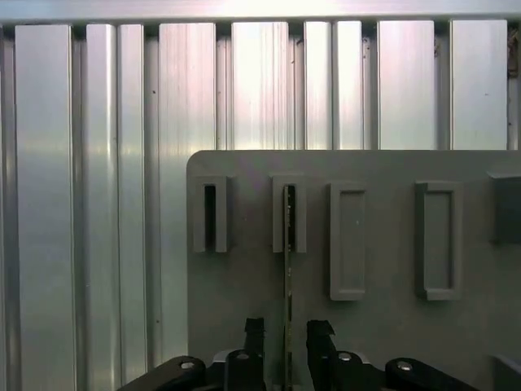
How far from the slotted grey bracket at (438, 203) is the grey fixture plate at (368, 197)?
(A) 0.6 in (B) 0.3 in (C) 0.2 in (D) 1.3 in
D
